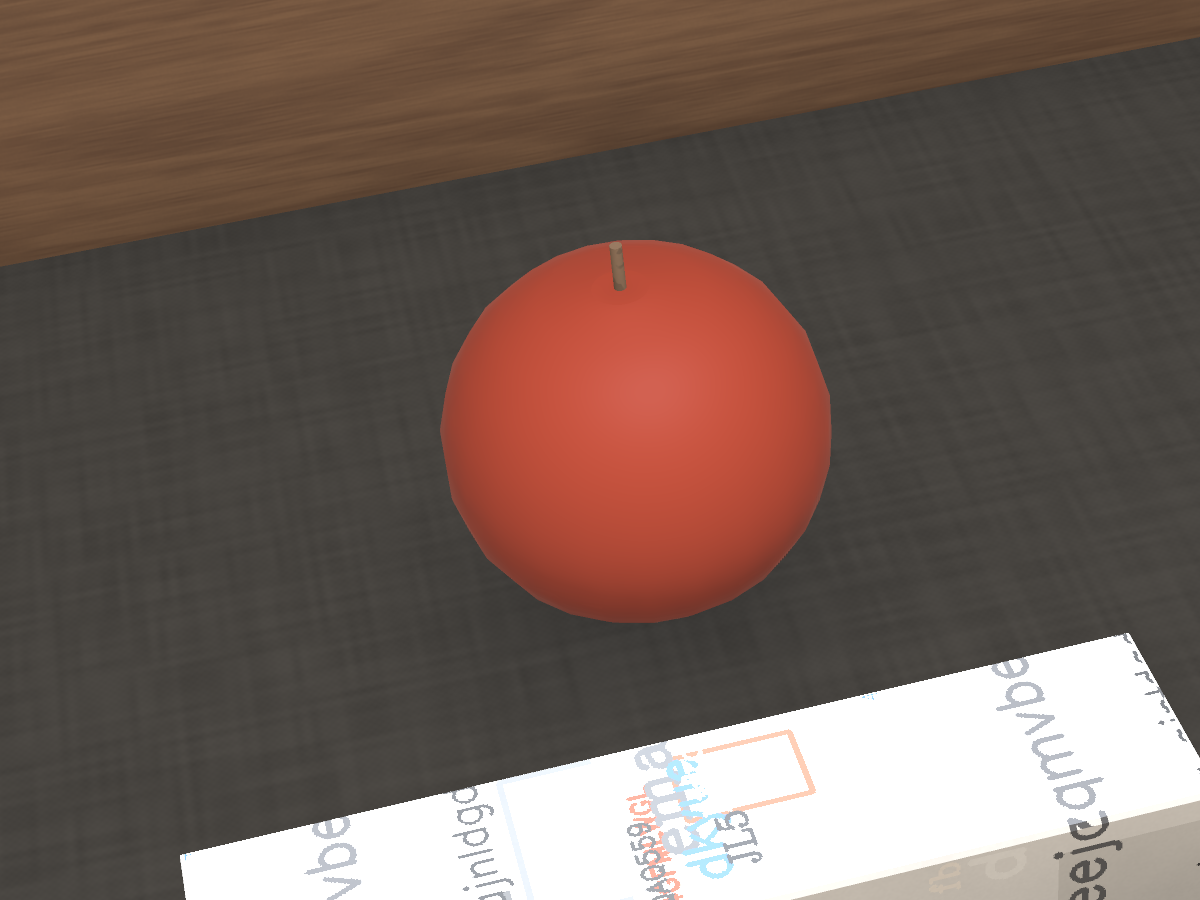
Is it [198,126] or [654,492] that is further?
[198,126]

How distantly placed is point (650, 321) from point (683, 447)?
27 mm

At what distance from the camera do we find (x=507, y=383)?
51.9cm

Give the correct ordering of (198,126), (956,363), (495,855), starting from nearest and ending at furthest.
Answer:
(495,855)
(956,363)
(198,126)

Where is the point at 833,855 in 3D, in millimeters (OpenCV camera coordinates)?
(40, 70, 454)

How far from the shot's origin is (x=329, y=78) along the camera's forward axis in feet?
2.212

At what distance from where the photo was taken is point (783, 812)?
0.463 meters

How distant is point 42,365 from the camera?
64.8cm

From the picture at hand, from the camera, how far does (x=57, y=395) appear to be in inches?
25.11

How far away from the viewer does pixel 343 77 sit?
675 mm

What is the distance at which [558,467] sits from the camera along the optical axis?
1.680 ft

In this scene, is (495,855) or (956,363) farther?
(956,363)

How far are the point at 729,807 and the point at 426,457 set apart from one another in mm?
167

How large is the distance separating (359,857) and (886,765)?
0.310 feet

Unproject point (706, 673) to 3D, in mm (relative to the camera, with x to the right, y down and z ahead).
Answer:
(22, 46, 545)

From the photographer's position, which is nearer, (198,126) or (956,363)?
(956,363)

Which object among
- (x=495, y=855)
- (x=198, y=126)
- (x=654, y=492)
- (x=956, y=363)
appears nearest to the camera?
(x=495, y=855)

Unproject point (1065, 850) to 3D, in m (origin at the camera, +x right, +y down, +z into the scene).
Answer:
(0.080, 0.069, 0.457)

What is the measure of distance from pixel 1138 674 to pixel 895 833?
58 mm

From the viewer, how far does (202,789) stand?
1.749ft

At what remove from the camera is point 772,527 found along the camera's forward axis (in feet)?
1.723

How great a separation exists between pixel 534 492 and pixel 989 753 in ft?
0.343

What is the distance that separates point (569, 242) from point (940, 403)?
0.114 meters
